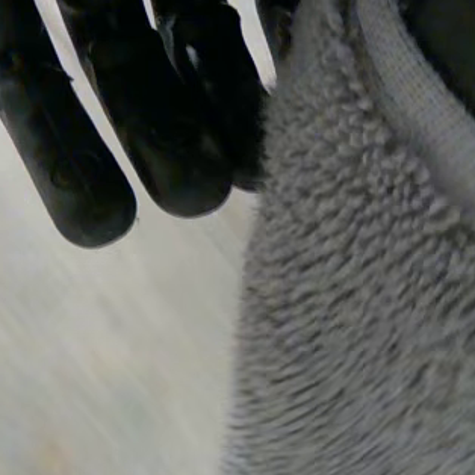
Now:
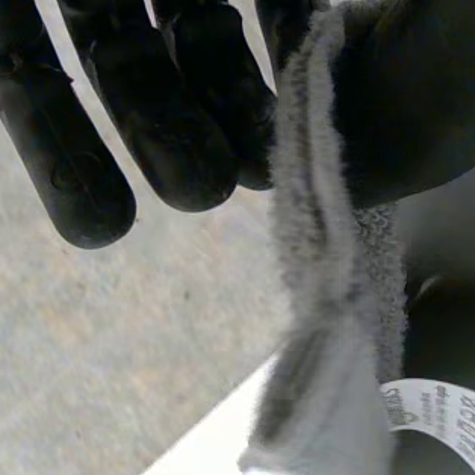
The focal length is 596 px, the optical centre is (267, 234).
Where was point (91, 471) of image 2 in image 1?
out of view
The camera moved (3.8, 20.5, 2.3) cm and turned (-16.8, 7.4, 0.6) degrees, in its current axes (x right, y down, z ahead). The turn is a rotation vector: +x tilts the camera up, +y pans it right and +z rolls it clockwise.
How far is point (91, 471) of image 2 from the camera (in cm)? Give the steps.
Match in image 1: out of view, so can't triangulate
Estimated depth ≈ 53.9 cm
